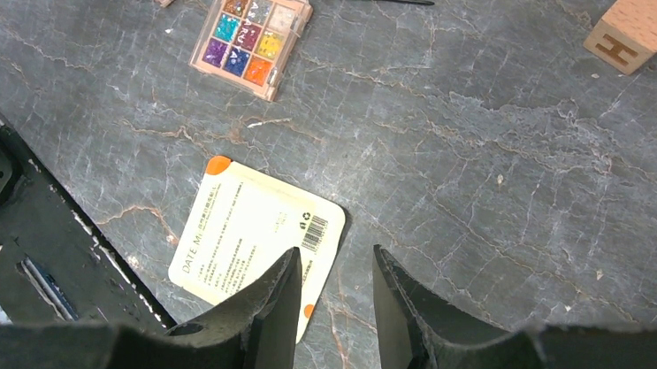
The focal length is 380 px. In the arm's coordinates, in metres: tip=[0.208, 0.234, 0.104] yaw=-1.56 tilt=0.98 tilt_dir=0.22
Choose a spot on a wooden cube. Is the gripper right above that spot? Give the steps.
Wooden cube: at (640, 22)
Spot straight below the gripper: (382, 249)
Offset right in the image: about 0.130 m
Offset up in the image: about 0.109 m
Image right, in the arm's axes = (cos(yaw), sin(yaw)) = (cos(-1.56), sin(-1.56)) = (0.011, -1.000)
Image up, in the arm's axes = (-sin(yaw), cos(yaw)) = (1.000, 0.011)
Move = offset right * image right + offset up * image up = 0.130 * (0.011, -1.000) + 0.109 * (1.000, 0.011) = (0.110, -0.129) m
New position = tip + move = (0.208, 0.234) + (0.110, -0.129) = (0.318, 0.105) m
Length of the move = sqrt(0.110^2 + (-0.129)^2) = 0.170 m
Lined up (within 0.02 m)? 0.170 >= 0.02, so no
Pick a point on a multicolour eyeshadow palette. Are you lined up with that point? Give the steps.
Multicolour eyeshadow palette: at (252, 30)
Spot straight below the gripper: (382, 249)
Offset right in the image: about -0.088 m
Offset up in the image: about 0.152 m
Image right, in the arm's axes = (cos(yaw), sin(yaw)) = (cos(-1.56), sin(-1.56)) = (0.011, -1.000)
Image up, in the arm's axes = (-sin(yaw), cos(yaw)) = (1.000, 0.011)
Move = offset right * image right + offset up * image up = -0.088 * (0.011, -1.000) + 0.152 * (1.000, 0.011) = (0.151, 0.090) m
New position = tip + move = (0.208, 0.234) + (0.151, 0.090) = (0.359, 0.324) m
Length of the move = sqrt(0.151^2 + 0.090^2) = 0.176 m
Lined up (within 0.02 m)? 0.176 >= 0.02, so no
